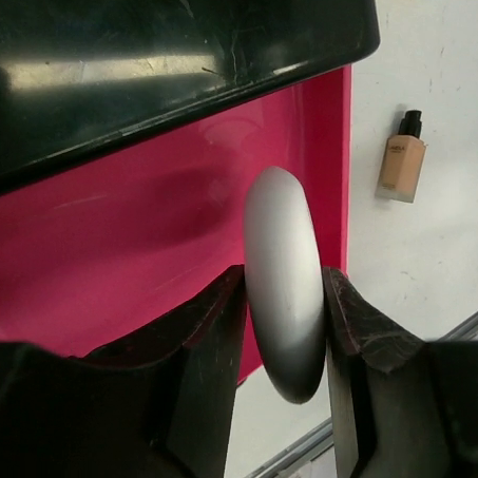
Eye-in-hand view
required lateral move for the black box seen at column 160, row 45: Left
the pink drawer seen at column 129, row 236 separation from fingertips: 7 centimetres
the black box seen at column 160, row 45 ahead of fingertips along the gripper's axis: 2 centimetres
